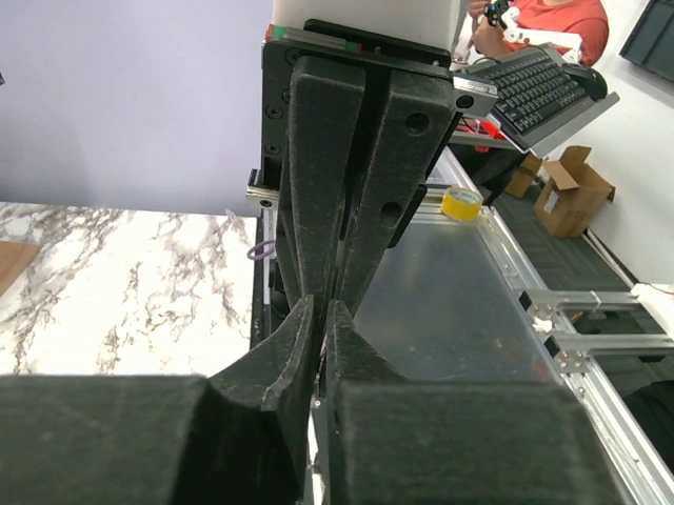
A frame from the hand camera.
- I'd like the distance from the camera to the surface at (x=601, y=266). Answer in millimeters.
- 2411 mm
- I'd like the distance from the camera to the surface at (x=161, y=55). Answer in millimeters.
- 695 mm
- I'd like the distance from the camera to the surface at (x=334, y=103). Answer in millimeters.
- 122 mm
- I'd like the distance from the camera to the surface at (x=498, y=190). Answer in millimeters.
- 1795 mm
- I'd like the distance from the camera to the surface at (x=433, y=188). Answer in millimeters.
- 1110 mm
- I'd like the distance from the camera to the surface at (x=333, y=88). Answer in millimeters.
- 119 mm
